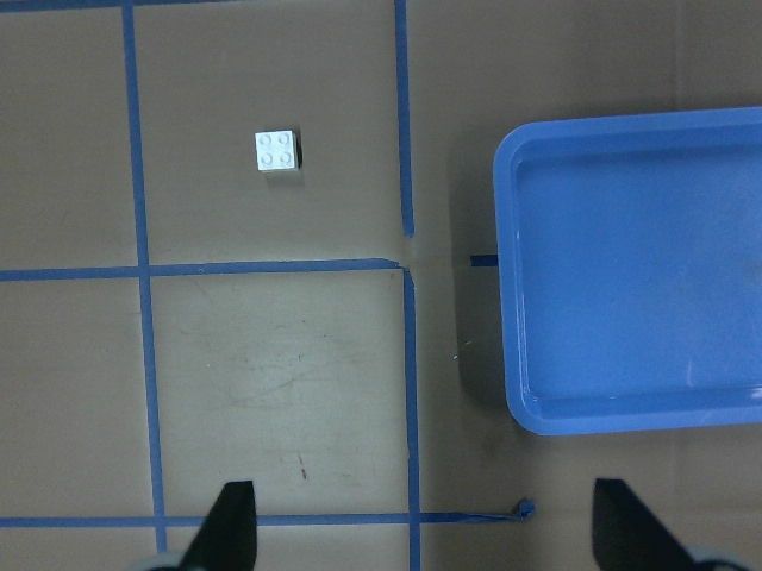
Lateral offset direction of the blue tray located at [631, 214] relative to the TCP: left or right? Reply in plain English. Horizontally, the blue tray located at [631, 214] is offset from the gripper to the right.
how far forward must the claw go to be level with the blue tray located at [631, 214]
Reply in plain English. The along-axis distance from the fingertips to the blue tray located at [631, 214] works out to 13.5 inches.
